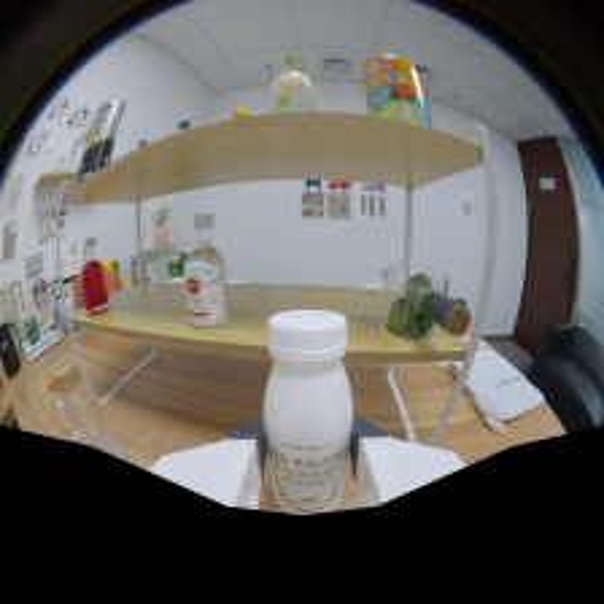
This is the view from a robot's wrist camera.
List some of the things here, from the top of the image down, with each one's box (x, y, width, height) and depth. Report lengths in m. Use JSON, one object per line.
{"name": "wooden two-tier shelf", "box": [65, 113, 418, 251], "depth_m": 0.169}
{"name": "clear glass bottle", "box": [183, 213, 46, 116], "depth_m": 0.178}
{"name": "clear glass bottle", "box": [129, 253, 19, 30], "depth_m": 0.367}
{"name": "glass pitcher", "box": [380, 264, 70, 76], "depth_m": 0.174}

